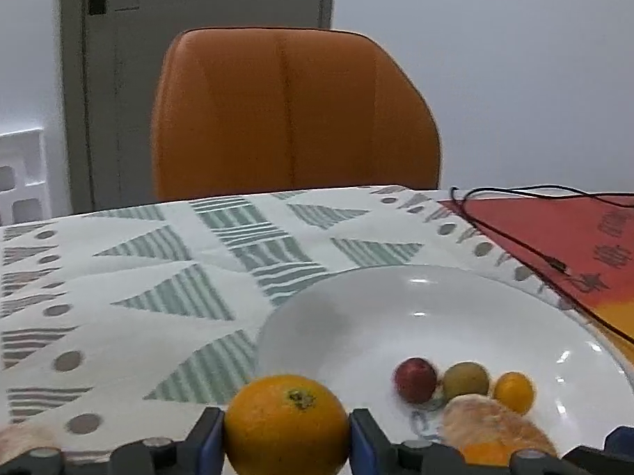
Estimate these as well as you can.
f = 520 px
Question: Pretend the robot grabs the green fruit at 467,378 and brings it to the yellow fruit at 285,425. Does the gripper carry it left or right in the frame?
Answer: left

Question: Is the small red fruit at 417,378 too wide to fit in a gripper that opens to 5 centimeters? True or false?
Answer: false

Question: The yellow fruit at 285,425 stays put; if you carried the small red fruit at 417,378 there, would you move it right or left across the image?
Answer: left

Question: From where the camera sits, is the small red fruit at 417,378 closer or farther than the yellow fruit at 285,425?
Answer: farther

